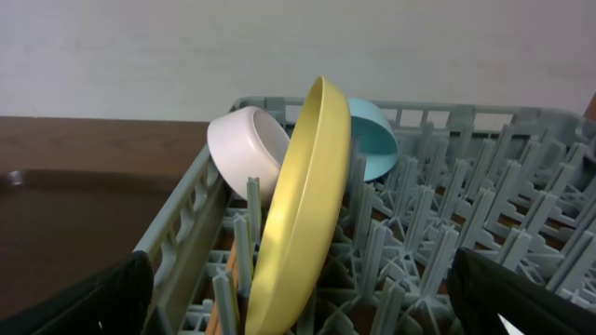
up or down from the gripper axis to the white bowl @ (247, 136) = down
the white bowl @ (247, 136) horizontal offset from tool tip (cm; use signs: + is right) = -5.0
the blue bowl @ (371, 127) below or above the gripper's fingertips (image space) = above
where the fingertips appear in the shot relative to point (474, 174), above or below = below
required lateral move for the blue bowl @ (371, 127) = right
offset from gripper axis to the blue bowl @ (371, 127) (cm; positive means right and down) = 8.3, 3.0
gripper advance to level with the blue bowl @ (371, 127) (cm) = 25.6
